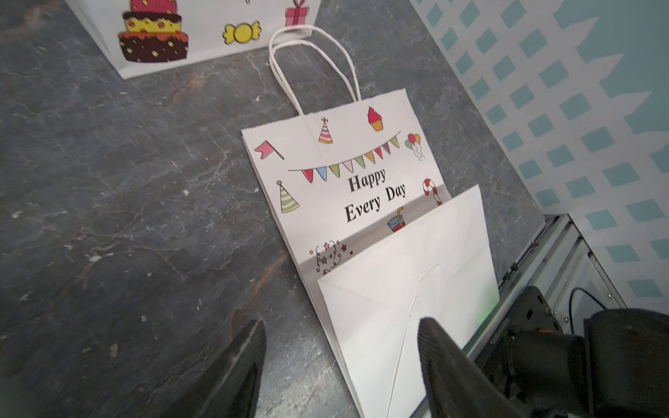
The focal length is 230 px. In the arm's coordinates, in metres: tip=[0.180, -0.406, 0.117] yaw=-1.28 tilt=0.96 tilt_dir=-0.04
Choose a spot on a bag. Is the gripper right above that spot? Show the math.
Bag: at (150, 37)
Going straight down, the gripper lands at: (281, 325)
Offset right in the image ≈ -0.128 m
Offset up in the image ≈ 0.190 m
Image right, in the arm's axes = (cos(yaw), sin(yaw)) = (cos(-1.28), sin(-1.28)) = (0.287, -0.958)
Image up, in the arm's axes = (-sin(yaw), cos(yaw)) = (0.958, 0.287)
Move = offset right × image right + offset up × image up = -0.128 × (0.287, -0.958) + 0.190 × (0.958, 0.287) = (0.145, 0.177) m
Target = tip + move = (0.180, -0.406) + (0.145, 0.177) = (0.325, -0.229) m
Length of the move = √(0.145² + 0.177²) = 0.229 m
Lined up (within 0.02 m)? 0.229 ≥ 0.02, so no
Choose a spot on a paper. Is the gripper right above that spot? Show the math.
Paper: at (426, 272)
Going straight down, the gripper lands at: (281, 325)
Offset right in the image ≈ 0.139 m
Offset up in the image ≈ 0.043 m
Image right, in the arm's axes = (cos(yaw), sin(yaw)) = (cos(-1.28), sin(-1.28)) = (0.287, -0.958)
Image up, in the arm's axes = (-sin(yaw), cos(yaw)) = (0.958, 0.287)
Move = offset right × image right + offset up × image up = 0.139 × (0.287, -0.958) + 0.043 × (0.958, 0.287) = (0.081, -0.121) m
Target = tip + move = (0.180, -0.406) + (0.081, -0.121) = (0.261, -0.527) m
Length of the move = √(0.081² + (-0.121)²) = 0.146 m
Lined up (within 0.02 m)? 0.146 ≥ 0.02, so no
